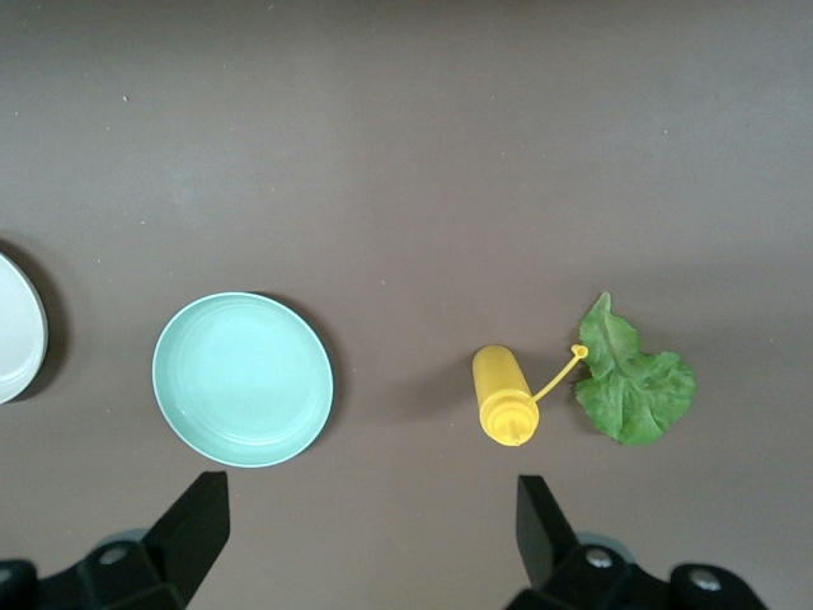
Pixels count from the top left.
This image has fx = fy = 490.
Q1. Which vertical rule-of-thirds line is the leaf at pixel column 637, row 393 nearer to: right or left?
A1. right

Q2. Which side of centre, right or left, is the only one the mint-green plate at pixel column 241, row 367 is absent from?
A2. right

